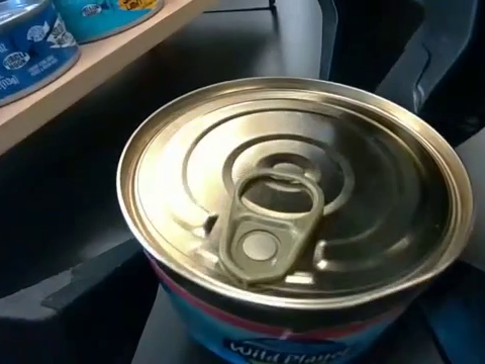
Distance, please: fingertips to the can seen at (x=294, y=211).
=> 36 millimetres
